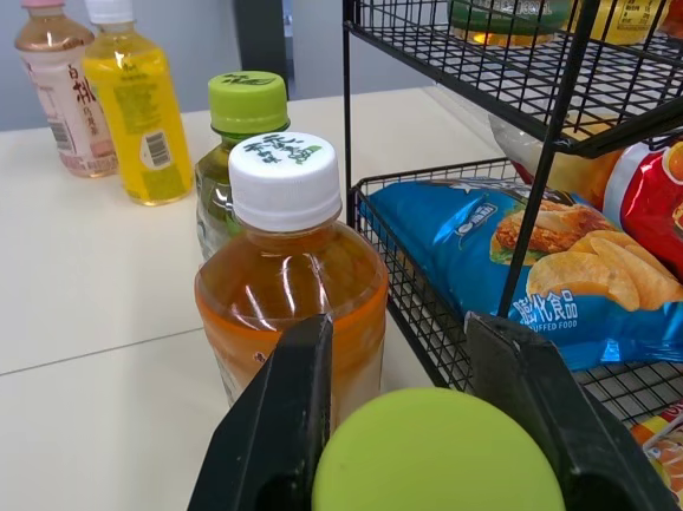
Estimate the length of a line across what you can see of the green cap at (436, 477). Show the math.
Real size ≈ 3.1 cm
Endpoints: (316, 477), (554, 477)
Size in pixels = 554 - 316 = 238 px
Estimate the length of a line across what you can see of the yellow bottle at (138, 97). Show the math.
Real size ≈ 5.4 cm
Endpoints: (103, 110), (172, 86)
Size in pixels = √((172 - 103)² + (110 - 86)²) = 73 px
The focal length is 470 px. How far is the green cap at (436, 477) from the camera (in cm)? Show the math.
Depth = focal length × real size / size in pixels = 470 × 3.1 / 238 = 6.1 cm
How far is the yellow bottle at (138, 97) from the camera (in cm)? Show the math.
Depth = focal length × real size / size in pixels = 470 × 5.4 / 73 = 34.8 cm
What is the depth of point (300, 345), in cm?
7.9
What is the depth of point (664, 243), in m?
0.232
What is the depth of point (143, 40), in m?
0.344
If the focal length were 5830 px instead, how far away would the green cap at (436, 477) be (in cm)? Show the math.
Depth = focal length × real size / size in pixels = 5830 × 3.1 / 238 = 75.9 cm
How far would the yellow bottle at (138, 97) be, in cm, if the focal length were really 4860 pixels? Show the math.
Depth = focal length × real size / size in pixels = 4860 × 5.4 / 73 = 359.5 cm
